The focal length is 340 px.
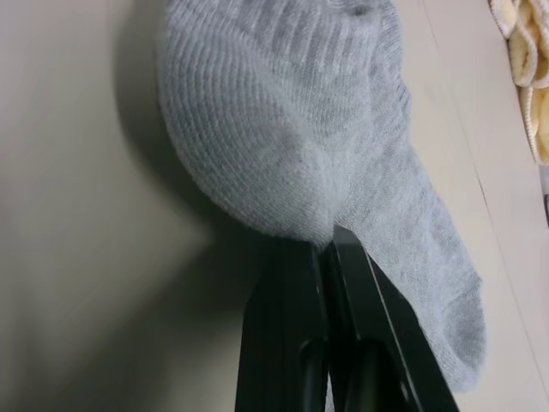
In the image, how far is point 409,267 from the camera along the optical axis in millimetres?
133

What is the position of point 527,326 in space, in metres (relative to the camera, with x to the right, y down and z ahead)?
(0.237, 0.112, 0.306)

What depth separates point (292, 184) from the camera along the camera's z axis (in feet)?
0.225

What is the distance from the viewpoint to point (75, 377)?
0.064 meters

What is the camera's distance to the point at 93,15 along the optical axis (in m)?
0.070

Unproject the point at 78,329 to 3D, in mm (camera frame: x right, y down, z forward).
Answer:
(-37, 24, 65)

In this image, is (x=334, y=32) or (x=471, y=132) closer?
(x=334, y=32)

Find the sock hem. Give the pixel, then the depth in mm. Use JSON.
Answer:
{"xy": [283, 138], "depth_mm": 69}

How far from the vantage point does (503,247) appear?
27.6cm

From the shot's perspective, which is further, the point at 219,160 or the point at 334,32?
the point at 334,32

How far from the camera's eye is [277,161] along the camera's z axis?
0.068 m

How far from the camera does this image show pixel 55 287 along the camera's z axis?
0.063 meters

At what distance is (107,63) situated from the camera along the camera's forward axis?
0.230 feet

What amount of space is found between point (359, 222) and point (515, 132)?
345 mm

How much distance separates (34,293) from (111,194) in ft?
0.074

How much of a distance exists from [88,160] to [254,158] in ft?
0.109
